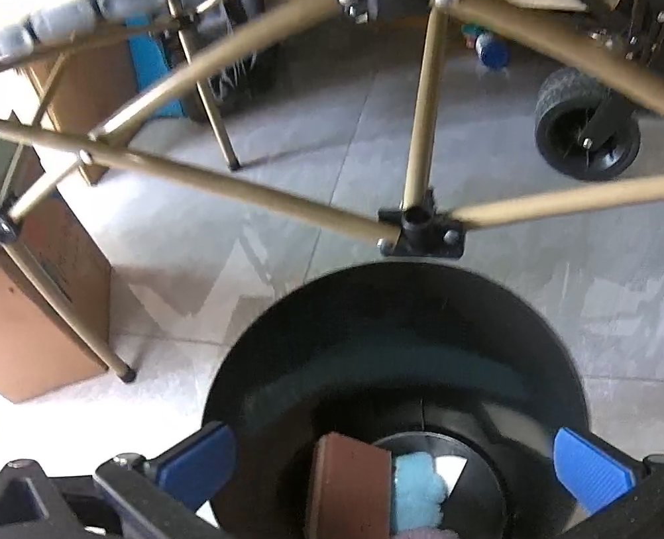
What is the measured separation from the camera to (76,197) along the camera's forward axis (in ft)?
3.154

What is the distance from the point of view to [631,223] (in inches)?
25.23

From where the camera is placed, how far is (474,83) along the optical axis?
0.938 metres

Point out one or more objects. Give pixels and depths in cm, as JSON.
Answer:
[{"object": "brown block", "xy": [348, 493], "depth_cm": 39.5}, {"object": "bin", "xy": [395, 337], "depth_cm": 36.0}, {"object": "light blue scrap", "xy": [418, 489], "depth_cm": 43.7}]

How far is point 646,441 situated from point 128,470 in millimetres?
555

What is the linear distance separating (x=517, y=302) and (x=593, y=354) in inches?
13.03

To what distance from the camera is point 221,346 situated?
25.41 inches

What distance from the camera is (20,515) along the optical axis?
7.1 cm

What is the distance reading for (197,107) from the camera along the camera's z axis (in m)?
0.967

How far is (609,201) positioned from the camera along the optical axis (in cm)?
22.8

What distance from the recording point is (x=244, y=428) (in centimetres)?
30.8

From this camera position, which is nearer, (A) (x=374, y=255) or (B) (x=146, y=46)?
(A) (x=374, y=255)

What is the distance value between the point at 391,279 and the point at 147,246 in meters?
0.598

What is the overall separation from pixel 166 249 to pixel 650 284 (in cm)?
74.1

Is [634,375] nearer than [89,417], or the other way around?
[634,375]

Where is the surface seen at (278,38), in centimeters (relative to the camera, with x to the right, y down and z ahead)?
(-2.7, -10.7, 21.1)

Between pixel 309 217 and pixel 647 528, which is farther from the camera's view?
pixel 309 217

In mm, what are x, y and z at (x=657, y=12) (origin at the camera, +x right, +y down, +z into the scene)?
(408, -353, 478)
